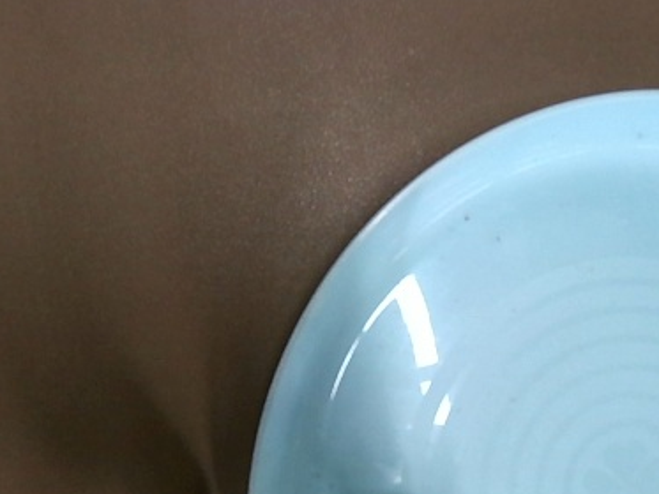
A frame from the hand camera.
Can the camera see the plate right now? Yes or no?
Answer:
yes
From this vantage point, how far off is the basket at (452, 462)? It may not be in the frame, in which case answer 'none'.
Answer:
none
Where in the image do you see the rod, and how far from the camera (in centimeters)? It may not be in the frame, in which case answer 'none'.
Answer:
none
Find the distance between pixel (453, 284) and the camera.
Answer:
16.0 cm
